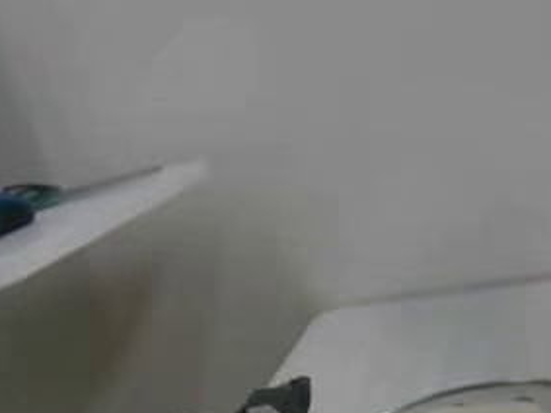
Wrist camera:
<question>camera to the spot at pixel <368, 390> longer than camera to the spot at pixel <304, 90>? True or false?</question>
<answer>False</answer>
<question>whats closer to the camera the spot at pixel <222, 63> or the spot at pixel <18, 332></question>
<answer>The spot at pixel <222, 63></answer>
<question>Range to the spot at pixel <100, 396>?</question>
<answer>37.3 in</answer>
